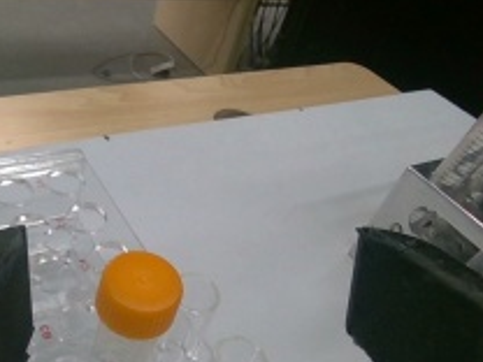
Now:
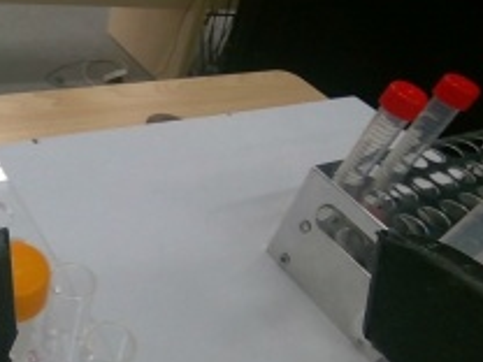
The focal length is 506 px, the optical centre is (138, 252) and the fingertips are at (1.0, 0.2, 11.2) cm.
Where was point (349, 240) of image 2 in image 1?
[446, 243]
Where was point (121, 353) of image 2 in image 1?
out of view
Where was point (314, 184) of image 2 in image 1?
[409, 185]
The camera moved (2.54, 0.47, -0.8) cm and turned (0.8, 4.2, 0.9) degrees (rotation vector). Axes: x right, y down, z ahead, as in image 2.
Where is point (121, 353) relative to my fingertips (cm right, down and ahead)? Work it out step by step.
Same point in image 1: out of view, so can't triangulate
Estimated depth: about 14.5 cm
Right of the camera = (x - centre x) * depth / focal length = (121 - 138) * 14.5 / 506 = -0.5 cm
Down from the camera = (y - centre y) * depth / focal length = (353 - 252) * 14.5 / 506 = 2.9 cm
From the fingertips = (right, down, depth) - fingertips = (-0.5, 2.9, 14.5) - (1.0, 0.2, 11.2) = (-1.5, 2.7, 3.3) cm
Is that point where the fingertips would close? no
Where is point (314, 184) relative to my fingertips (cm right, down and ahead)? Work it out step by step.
Same point in image 1: (409, 185)
Lens distortion: small
Without the rotation = (409, 185) rotated by (-0.8, -4.2, -0.9) degrees = (362, 191)
Parallax in x = 362 - 314 = 48 px
Pixels from centre = 362 - 138 = 224 px
Depth = (focal length * move right - pixels from centre * move ahead) / parallax = (506 * 2.54 - 224 * (-0.8)) / 48 = (1285.24 - (-179.2)) / 48 = 1464.44 / 48 = 30.5 cm
Right of the camera = (x - centre x) * depth / focal length = (314 - 138) * 30.5 / 506 = 10.6 cm
Down from the camera = (y - centre y) * depth / focal length = (184 - 252) * 30.5 / 506 = -4.1 cm
From the fingertips = (right, down, depth) - fingertips = (10.6, -4.1, 30.5) - (1.0, 0.2, 11.2) = (9.6, -4.3, 19.3) cm
Is that point where the fingertips would close? no
